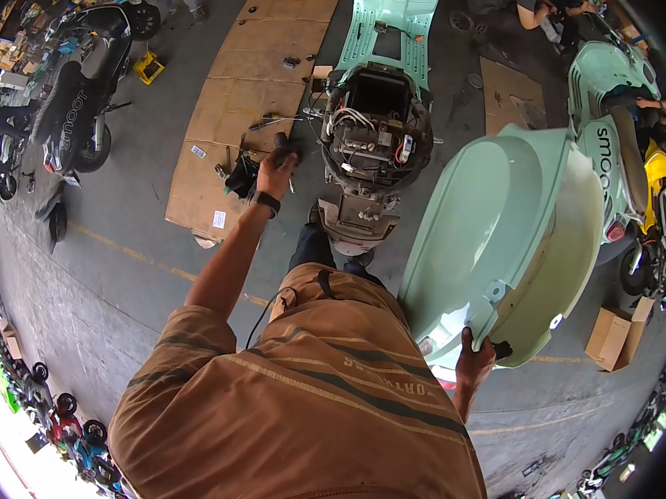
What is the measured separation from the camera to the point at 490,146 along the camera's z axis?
0.43 m

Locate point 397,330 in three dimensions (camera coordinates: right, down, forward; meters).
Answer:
(0.095, 0.118, 0.354)

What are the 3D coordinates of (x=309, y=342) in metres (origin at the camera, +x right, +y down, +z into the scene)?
(-0.024, 0.098, 0.257)

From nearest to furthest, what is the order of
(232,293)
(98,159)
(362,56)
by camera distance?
(232,293) < (362,56) < (98,159)

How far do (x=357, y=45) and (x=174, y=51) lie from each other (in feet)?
5.32

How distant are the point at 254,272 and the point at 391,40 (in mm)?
1484

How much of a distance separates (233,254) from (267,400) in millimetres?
274

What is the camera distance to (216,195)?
1.43m

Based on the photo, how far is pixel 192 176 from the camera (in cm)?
144.1

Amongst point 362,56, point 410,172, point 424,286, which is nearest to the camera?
point 424,286

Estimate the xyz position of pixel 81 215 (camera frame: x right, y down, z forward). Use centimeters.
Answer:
(-243.9, -33.2, 157.1)

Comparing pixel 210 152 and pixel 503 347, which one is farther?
pixel 210 152

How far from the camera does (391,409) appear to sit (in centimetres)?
20.4

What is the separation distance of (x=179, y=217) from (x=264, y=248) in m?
0.65

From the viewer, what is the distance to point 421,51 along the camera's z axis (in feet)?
3.14

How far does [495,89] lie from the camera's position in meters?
1.31

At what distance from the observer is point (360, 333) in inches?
12.69

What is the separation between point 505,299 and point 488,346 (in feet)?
1.41

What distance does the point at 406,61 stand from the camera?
3.137ft

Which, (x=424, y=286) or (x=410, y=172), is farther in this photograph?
(x=410, y=172)

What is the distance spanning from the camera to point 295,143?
4.658 feet

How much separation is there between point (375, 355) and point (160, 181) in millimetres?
1827

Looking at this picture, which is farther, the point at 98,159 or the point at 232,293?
the point at 98,159
